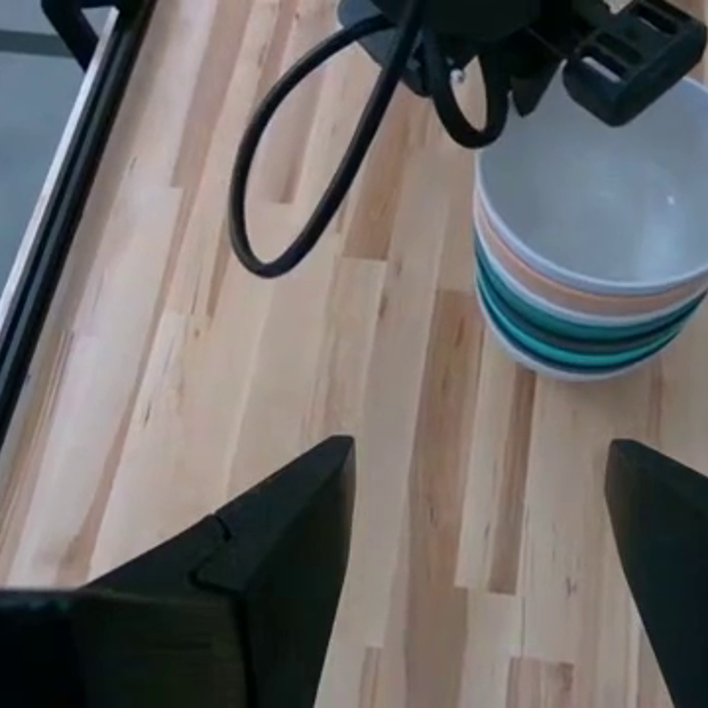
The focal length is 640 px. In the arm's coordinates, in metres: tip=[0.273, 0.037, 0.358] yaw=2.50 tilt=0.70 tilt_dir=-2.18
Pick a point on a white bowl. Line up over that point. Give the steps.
White bowl: at (620, 205)
Going straight down, the gripper lands at: (467, 563)
Offset right in the image ≈ 0.093 m
Offset up in the image ≈ 0.194 m
Image right, in the arm's axes = (cos(yaw), sin(yaw)) = (cos(2.50), sin(2.50)) = (-0.801, 0.598)
Image up, in the arm's axes = (-sin(yaw), cos(yaw)) = (-0.598, -0.801)
Move = offset right * image right + offset up * image up = 0.093 * (-0.801, 0.598) + 0.194 * (-0.598, -0.801) = (-0.191, -0.100) m
Target = tip + move = (0.273, 0.037) + (-0.191, -0.100) = (0.082, -0.063) m
Distance to move = sqrt((-0.191)^2 + (-0.100)^2) = 0.216 m
Already lined up (within 0.02 m)? 0.216 >= 0.02, so no
